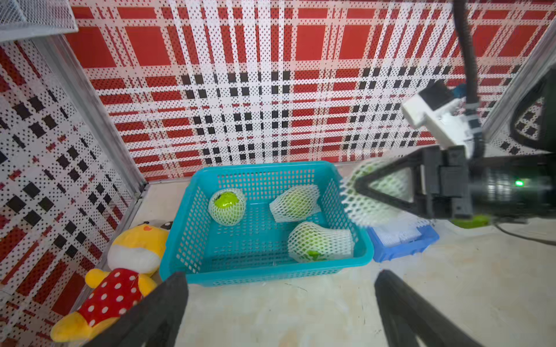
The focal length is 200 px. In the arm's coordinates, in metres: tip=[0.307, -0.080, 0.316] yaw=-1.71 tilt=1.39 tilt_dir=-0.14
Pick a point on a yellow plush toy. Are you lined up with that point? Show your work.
Yellow plush toy: at (120, 270)
Spot straight below the gripper: below the picture
Offset right in the picture ≈ -0.281 m
Offset up in the picture ≈ 0.129 m
Picture right, in the arm's axes = (cos(yaw), sin(yaw)) = (cos(-1.71), sin(-1.71)) = (-0.139, -0.990)
Picture up, in the arm's axes = (-sin(yaw), cos(yaw)) = (0.990, -0.139)
Move = offset right × picture right + offset up × picture up = -0.281 × (-0.139, -0.990) + 0.129 × (0.990, -0.139) = (0.167, 0.260) m
New position = tip + move = (0.307, -0.080) + (0.167, 0.260) = (0.474, 0.180) m
Distance to move = √(0.167² + 0.260²) = 0.309 m
Lined up (within 0.02 m)? 0.309 ≥ 0.02, so no
